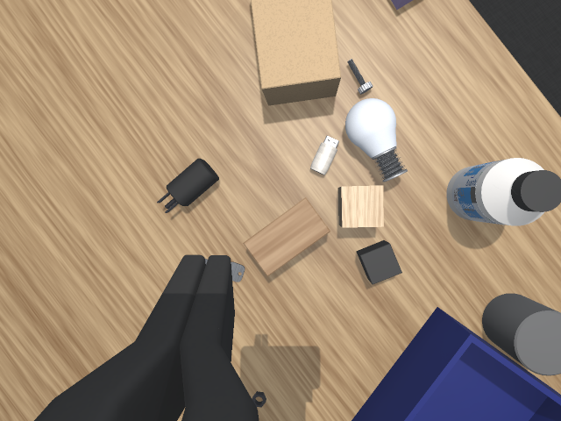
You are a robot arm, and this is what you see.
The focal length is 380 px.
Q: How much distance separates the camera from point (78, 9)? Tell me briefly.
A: Approximately 405 millimetres.
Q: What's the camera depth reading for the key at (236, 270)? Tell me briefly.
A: About 399 millimetres.
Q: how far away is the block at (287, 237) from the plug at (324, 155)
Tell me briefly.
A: Somewhere around 91 millimetres.
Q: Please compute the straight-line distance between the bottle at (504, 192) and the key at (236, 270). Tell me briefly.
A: roughly 254 millimetres
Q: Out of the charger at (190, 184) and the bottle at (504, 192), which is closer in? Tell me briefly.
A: The bottle is closer to the camera.
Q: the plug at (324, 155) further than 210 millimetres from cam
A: Yep.
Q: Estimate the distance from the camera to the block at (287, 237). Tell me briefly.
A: Somewhere near 358 millimetres.
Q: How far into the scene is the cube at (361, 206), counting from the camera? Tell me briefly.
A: Close to 354 millimetres.
